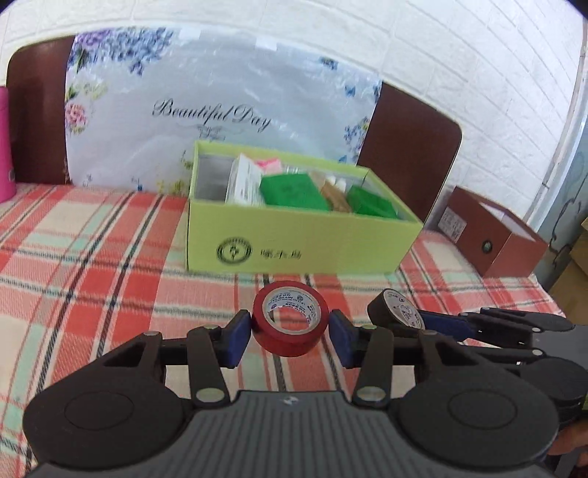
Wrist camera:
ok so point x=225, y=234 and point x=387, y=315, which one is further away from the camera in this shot point x=225, y=234
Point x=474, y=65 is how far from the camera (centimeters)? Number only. 35.4
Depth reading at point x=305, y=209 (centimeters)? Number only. 28.1
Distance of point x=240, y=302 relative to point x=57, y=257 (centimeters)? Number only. 21.9
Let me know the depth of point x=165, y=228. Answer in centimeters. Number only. 31.7
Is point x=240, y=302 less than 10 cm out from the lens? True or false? false
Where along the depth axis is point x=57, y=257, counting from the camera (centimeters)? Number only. 22.3
